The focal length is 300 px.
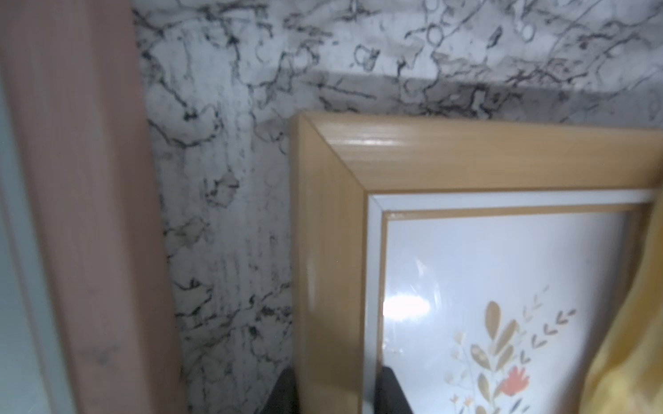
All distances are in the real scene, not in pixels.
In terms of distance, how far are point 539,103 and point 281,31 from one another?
0.082 meters

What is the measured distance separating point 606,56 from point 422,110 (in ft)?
0.225

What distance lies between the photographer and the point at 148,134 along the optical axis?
0.070 m

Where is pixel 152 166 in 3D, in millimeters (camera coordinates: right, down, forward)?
(-43, -9, 71)

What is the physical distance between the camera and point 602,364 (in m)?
0.112

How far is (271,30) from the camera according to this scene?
7.3cm

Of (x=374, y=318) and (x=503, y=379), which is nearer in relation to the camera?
(x=374, y=318)

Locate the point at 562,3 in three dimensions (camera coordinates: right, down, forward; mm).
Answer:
(70, -58, 92)

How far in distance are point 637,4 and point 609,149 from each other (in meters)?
0.049

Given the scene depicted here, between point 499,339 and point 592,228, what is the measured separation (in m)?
0.048

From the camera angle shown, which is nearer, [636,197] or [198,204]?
[198,204]

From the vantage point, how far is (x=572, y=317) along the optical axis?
0.109 metres

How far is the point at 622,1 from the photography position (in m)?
0.097

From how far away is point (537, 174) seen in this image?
87 mm

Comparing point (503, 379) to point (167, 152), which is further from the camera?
point (503, 379)

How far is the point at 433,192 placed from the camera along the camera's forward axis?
7.9 centimetres

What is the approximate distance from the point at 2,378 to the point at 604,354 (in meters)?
0.181

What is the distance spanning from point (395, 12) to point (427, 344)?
92 mm

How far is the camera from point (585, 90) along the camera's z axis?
10.0 centimetres

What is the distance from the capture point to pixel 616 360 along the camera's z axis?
4.32 inches

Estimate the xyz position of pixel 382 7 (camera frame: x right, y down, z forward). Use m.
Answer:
(0.013, -0.049, 0.079)
